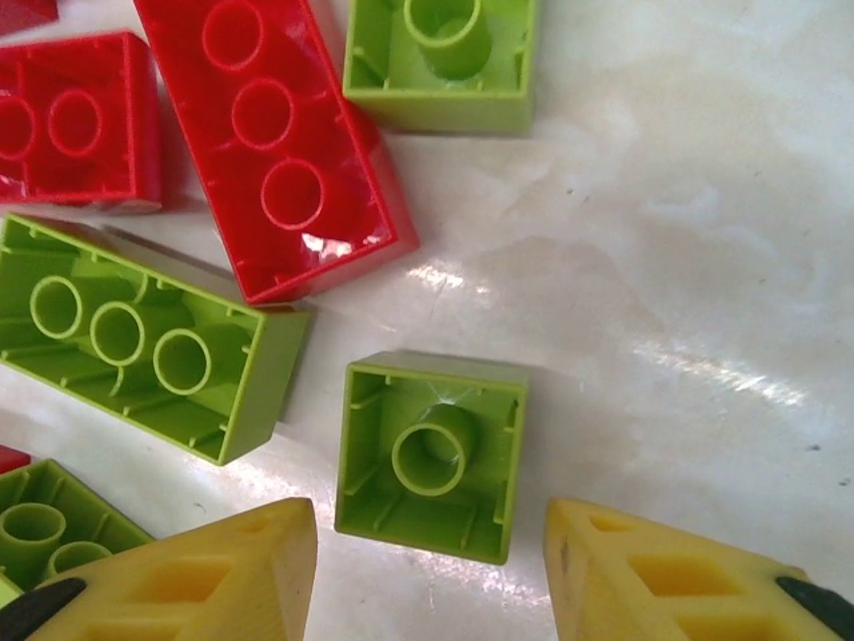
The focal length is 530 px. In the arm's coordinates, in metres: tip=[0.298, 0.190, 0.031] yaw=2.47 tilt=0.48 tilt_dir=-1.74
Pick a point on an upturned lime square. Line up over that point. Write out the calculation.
Upturned lime square: at (431, 456)
Going straight down, the gripper lands at: (433, 519)
Error right in the image ≈ -0.003 m
Error up in the image ≈ 0.008 m
Image right, in the arm's axes = (cos(yaw), sin(yaw)) = (cos(2.47), sin(2.47)) = (-0.783, 0.622)
Image up, in the arm's axes = (-sin(yaw), cos(yaw)) = (-0.622, -0.783)
Move = error right * image right + error up * image up = -0.003 * (-0.783, 0.622) + 0.008 * (-0.622, -0.783) = (-0.003, -0.008) m
New position = tip + move = (0.298, 0.190) + (-0.003, -0.008) = (0.295, 0.182) m
Distance to move = sqrt((-0.003)^2 + (-0.008)^2) = 0.009 m
Lined up before the move (within 0.02 m)? 0.009 < 0.02, so yes
